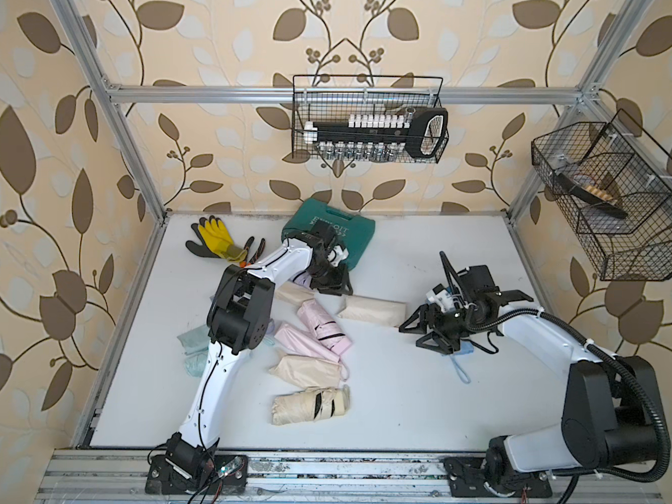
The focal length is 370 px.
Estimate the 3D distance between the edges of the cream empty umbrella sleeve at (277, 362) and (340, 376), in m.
0.157
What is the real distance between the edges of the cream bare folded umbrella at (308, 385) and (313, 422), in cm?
7.7
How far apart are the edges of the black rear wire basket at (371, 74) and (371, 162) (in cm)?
22.5
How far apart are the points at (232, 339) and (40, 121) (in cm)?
59.2
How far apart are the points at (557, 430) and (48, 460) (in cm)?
94.9
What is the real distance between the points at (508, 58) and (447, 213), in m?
0.500
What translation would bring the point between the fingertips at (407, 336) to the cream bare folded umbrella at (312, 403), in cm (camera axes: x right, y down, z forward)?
-22.2, 13.3, -5.1
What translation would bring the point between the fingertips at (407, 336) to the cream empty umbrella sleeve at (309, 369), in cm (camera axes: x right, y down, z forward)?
-22.8, 8.2, 2.2
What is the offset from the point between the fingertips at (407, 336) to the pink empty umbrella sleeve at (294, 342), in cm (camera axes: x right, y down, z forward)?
-26.5, 2.4, 4.7
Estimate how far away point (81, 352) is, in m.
0.872
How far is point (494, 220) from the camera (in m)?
1.222
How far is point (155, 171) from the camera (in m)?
1.146
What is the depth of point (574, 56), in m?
0.877
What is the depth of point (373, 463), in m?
0.781
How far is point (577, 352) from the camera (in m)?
0.488
